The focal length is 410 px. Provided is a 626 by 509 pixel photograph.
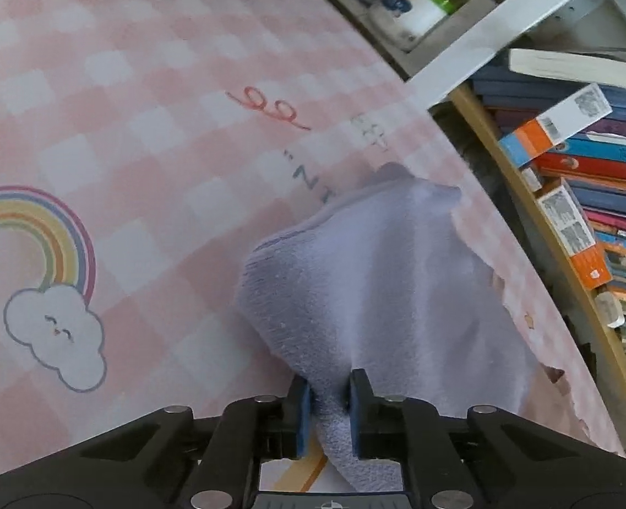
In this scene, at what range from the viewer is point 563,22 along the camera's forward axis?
0.516 metres

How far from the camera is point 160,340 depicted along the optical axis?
0.150m

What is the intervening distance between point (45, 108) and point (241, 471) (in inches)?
7.28

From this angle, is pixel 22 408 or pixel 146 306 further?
pixel 146 306

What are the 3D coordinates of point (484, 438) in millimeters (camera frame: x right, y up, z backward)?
(36, -39, -75)

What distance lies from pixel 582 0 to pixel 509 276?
520 millimetres

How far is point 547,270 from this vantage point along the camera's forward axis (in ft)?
2.144

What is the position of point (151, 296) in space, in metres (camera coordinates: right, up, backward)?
(-0.065, -0.016, -0.156)

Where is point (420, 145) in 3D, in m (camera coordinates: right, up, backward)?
(0.106, 0.109, -0.389)

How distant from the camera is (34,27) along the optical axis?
0.170m

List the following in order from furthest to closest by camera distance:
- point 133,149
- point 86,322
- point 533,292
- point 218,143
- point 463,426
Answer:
point 533,292 > point 218,143 > point 133,149 > point 86,322 > point 463,426

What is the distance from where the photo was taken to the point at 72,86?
6.79 inches

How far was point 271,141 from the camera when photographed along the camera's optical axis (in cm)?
24.7

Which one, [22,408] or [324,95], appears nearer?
[22,408]

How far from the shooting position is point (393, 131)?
36.4cm

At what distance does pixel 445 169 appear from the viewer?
15.74 inches

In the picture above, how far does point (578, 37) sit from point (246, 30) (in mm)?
579

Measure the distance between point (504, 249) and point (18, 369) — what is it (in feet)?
1.409

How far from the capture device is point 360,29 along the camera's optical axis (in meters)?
0.498

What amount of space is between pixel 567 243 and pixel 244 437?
1.640ft

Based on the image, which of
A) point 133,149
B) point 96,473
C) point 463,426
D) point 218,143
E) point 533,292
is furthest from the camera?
point 533,292

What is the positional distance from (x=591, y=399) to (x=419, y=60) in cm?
50.6

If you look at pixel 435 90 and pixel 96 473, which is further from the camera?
pixel 435 90
